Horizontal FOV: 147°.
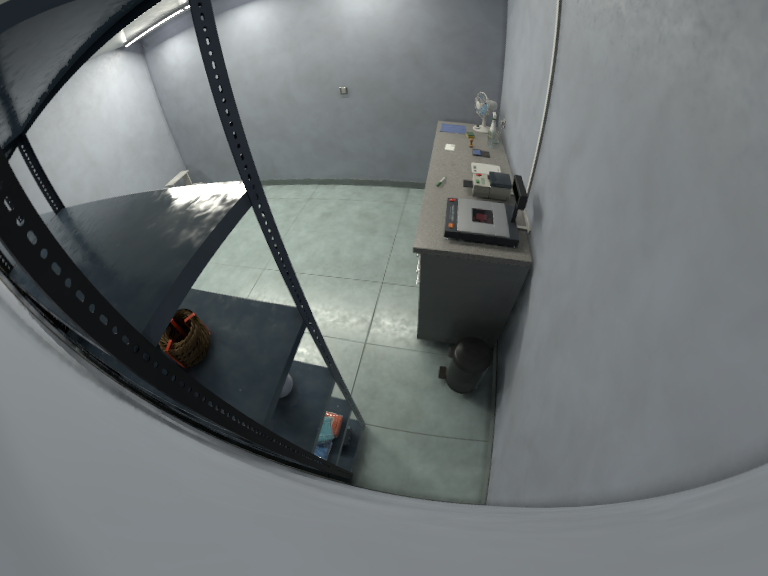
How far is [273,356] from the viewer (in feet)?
2.312

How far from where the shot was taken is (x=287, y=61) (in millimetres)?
2456

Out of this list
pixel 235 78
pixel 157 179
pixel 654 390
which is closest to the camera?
pixel 654 390

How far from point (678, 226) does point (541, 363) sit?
852mm

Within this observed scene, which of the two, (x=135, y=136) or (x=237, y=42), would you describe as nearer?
(x=237, y=42)

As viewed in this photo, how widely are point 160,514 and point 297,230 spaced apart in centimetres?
329.3

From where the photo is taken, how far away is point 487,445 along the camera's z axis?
1638mm

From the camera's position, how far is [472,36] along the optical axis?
6.500 ft

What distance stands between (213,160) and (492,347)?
14.287ft

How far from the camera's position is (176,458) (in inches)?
3.17

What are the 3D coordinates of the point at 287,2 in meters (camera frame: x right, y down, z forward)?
(-0.970, -2.869, 1.905)

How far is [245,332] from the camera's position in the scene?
75.5 cm

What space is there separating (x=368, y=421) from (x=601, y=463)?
1518 mm

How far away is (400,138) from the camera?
3022 millimetres

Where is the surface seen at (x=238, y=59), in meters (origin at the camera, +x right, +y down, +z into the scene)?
(-1.676, -2.631, 2.438)

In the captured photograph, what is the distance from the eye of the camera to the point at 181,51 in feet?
7.526

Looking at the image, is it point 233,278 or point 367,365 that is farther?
point 233,278

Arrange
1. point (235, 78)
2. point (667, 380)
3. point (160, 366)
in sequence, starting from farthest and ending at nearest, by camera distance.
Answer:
point (235, 78) → point (667, 380) → point (160, 366)

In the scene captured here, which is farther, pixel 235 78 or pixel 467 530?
pixel 235 78

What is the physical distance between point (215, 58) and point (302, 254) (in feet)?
8.620

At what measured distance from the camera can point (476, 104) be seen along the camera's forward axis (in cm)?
235.8

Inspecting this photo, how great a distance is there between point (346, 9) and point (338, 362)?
3.205 m

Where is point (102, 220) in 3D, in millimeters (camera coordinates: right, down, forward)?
(-719, -172, 507)
